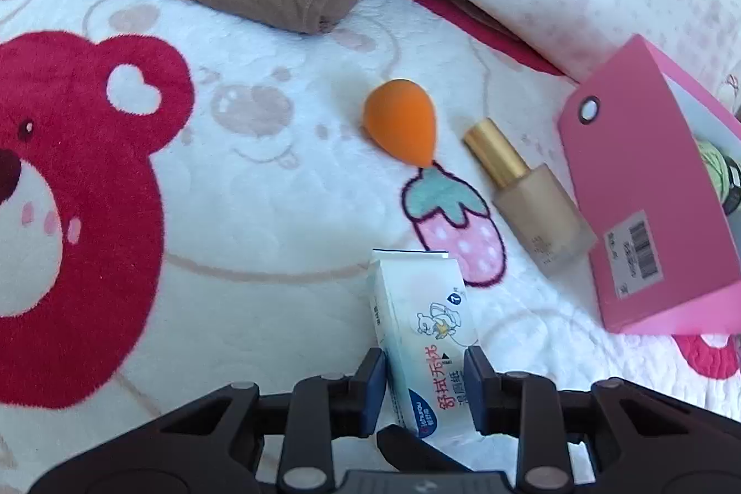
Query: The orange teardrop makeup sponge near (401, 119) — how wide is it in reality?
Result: 4.3 centimetres
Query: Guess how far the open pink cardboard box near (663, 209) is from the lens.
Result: 22.5 centimetres
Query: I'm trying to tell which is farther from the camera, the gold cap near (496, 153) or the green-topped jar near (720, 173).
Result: the green-topped jar
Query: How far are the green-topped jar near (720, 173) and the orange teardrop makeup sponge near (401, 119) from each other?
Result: 32.6 centimetres
